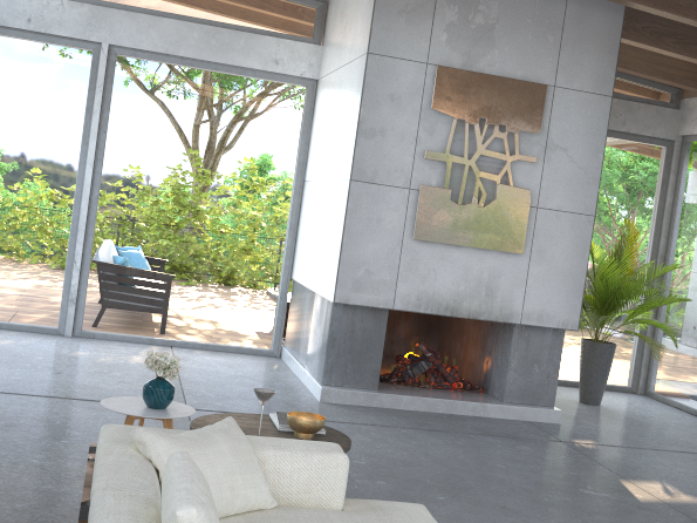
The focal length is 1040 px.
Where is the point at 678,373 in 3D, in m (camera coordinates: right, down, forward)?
(3.29, 1.11, 10.23)

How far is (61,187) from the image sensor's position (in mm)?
9550

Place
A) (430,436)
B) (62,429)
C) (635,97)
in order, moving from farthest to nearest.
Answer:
1. (635,97)
2. (430,436)
3. (62,429)

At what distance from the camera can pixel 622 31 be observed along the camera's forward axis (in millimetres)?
8765

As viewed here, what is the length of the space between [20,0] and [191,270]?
9.29 ft

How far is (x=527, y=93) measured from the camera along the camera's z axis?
26.6 feet

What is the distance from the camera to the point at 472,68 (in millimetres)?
8032

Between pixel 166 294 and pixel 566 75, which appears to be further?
pixel 166 294

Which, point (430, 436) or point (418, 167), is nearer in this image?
point (430, 436)

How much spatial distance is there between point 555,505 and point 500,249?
2798 mm

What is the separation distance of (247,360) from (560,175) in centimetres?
333

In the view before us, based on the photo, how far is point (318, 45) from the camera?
32.4ft

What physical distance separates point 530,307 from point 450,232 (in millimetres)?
915

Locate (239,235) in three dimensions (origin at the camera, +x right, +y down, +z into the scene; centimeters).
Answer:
(-103, -25, 991)

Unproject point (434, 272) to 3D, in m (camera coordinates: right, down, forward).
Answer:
(0.67, 0.09, 8.09)

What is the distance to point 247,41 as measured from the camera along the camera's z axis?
31.9 feet

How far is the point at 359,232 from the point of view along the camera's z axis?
794 cm

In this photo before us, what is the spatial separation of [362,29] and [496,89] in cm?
115

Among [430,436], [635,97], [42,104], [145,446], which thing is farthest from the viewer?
[635,97]

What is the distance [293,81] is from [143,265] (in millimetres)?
2228

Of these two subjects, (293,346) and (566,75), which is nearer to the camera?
(566,75)

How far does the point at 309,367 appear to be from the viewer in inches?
341

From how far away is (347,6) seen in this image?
8.90m
